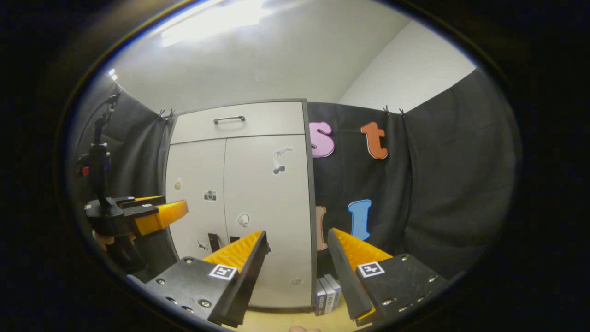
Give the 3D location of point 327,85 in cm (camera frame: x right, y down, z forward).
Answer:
(47.0, -141.3, 183.4)

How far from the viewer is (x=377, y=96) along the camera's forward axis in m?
1.300

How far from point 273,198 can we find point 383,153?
0.751m

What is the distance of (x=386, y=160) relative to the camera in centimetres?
80.3

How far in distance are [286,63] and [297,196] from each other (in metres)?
1.824

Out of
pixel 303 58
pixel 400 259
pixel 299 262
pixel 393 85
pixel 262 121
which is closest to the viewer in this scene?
pixel 400 259

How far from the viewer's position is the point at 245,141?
0.450 meters

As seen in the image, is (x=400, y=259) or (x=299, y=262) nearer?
(x=400, y=259)

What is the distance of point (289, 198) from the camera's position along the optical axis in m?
0.416

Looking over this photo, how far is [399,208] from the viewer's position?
2.436 ft

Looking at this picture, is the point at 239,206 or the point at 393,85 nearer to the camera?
the point at 239,206

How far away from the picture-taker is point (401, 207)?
2.455 feet

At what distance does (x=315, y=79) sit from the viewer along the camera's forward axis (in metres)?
1.705

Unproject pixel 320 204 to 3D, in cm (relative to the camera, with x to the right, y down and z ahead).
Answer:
(12.2, 20.0, 72.8)

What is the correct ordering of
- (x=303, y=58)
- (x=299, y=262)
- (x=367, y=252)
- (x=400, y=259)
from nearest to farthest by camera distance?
(x=400, y=259) → (x=367, y=252) → (x=299, y=262) → (x=303, y=58)

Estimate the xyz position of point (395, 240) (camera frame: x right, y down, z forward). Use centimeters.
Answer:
(68.9, 55.8, 74.5)

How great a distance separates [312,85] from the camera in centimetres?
182.3

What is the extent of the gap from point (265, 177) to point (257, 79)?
5.973 feet

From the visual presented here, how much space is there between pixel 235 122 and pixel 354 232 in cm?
85.2

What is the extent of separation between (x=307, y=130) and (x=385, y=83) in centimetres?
146.5

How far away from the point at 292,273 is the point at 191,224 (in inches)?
14.86

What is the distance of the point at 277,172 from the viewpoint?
428mm

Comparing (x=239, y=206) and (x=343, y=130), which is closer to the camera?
(x=239, y=206)
